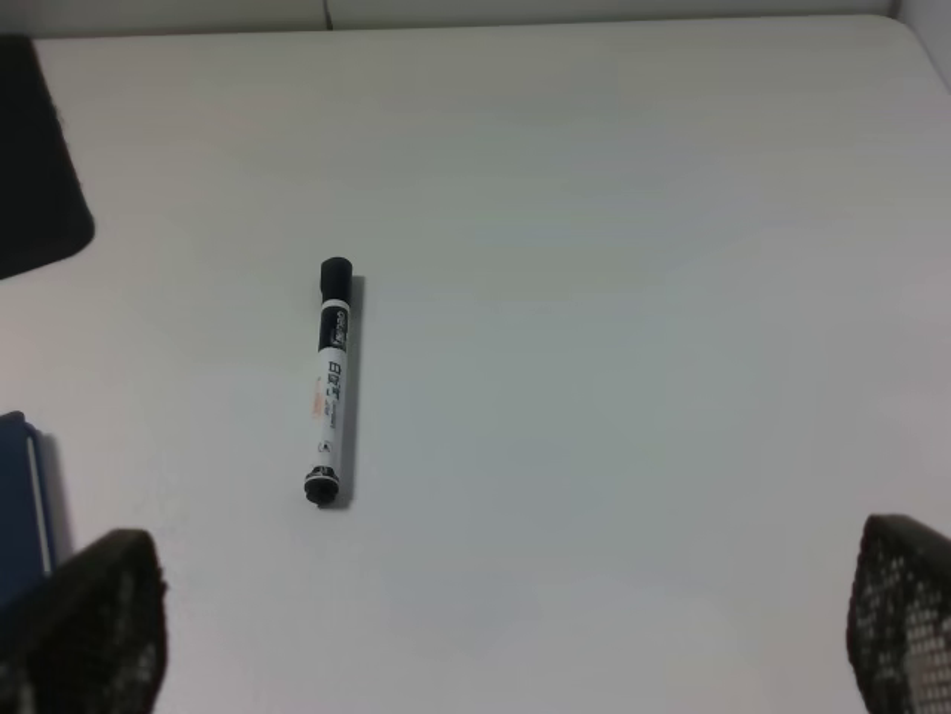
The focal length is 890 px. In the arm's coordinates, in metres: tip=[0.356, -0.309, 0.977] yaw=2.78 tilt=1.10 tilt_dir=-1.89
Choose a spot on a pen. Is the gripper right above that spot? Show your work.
Pen: pixel (332, 383)
Where the gripper would land: below the picture
Gap right in the picture ≈ -0.091 m
Gap up in the picture ≈ 0.218 m
Picture right, in the arm's axes = (cos(yaw), sin(yaw)) = (cos(2.78), sin(2.78)) = (-0.935, 0.354)
Picture up, in the arm's axes = (-sin(yaw), cos(yaw)) = (-0.354, -0.935)
Move = gap right * picture right + gap up * picture up = -0.091 * (-0.935, 0.354) + 0.218 * (-0.354, -0.935) = (0.008, -0.236) m
New position = tip + move = (0.356, -0.309) + (0.008, -0.236) = (0.364, -0.545) m
Length of the move = sqrt(0.008^2 + (-0.236)^2) = 0.236 m
Lined up (within 0.02 m)? 0.236 >= 0.02, so no
